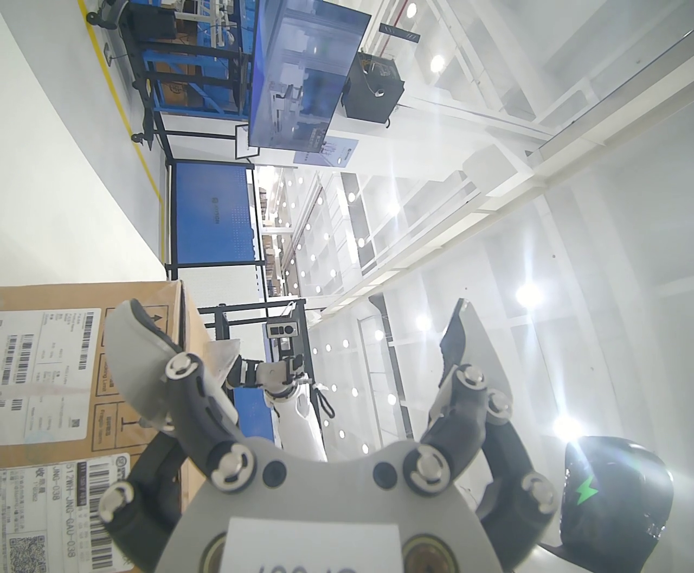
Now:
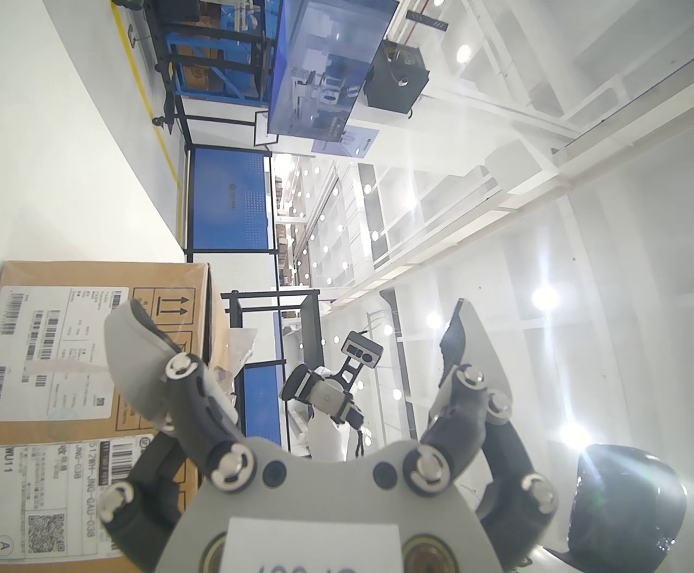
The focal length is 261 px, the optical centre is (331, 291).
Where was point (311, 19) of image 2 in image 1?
[286, 35]
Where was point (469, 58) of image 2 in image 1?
[443, 67]
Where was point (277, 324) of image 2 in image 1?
[267, 335]
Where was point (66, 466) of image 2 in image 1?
[45, 488]
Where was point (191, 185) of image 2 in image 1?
[174, 200]
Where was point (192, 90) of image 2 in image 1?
[171, 106]
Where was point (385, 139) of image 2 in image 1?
[365, 148]
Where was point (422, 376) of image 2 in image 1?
[414, 380]
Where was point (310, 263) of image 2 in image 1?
[298, 272]
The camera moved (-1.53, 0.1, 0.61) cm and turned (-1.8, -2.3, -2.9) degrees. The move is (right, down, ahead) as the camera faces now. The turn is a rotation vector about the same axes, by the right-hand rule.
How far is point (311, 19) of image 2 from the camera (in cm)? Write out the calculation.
In image 1: (286, 35)
Lens distortion: too large to triangulate
Estimated depth ~ 179.1 cm
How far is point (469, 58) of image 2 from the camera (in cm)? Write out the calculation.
In image 1: (443, 67)
Lens distortion: too large to triangulate
Estimated depth ~ 367.0 cm
